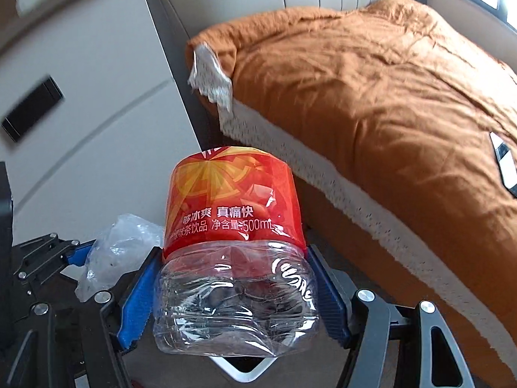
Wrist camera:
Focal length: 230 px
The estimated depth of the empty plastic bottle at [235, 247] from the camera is 3 inches.
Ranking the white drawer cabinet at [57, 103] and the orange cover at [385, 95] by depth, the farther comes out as the orange cover.
